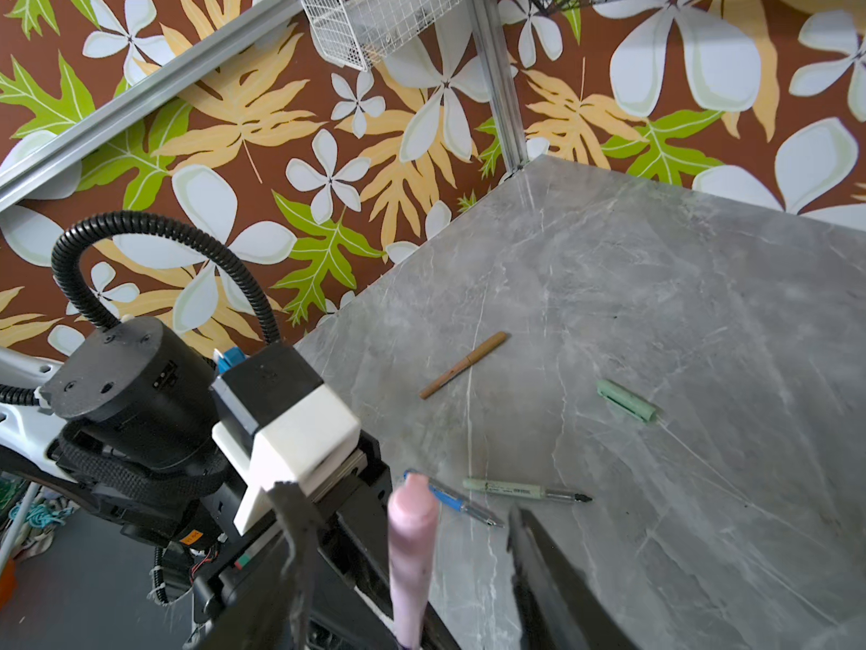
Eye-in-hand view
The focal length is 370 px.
To keep clear of the grey-green pen at pixel (505, 488), which way should the gripper head, left or right, from the camera's view? Answer: left
Measuring distance in pixels from the image's bottom edge, which of the grey-green pen at pixel (505, 488) or the brown pen at pixel (498, 337) is closer? Answer: the grey-green pen
